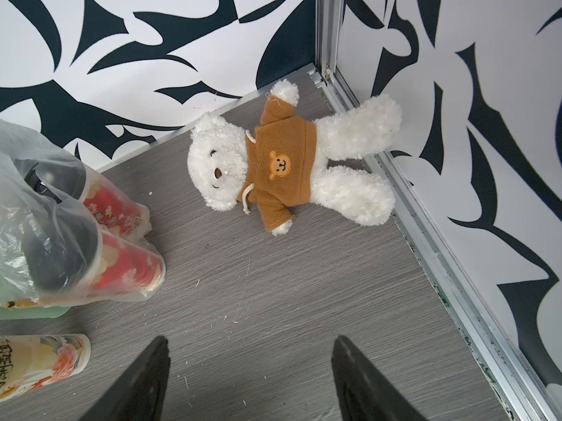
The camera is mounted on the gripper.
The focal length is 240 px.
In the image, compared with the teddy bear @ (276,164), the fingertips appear lower.
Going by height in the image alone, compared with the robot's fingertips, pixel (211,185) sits higher.
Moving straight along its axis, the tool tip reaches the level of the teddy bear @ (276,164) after 282mm.
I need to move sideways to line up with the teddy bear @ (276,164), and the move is 30mm right.
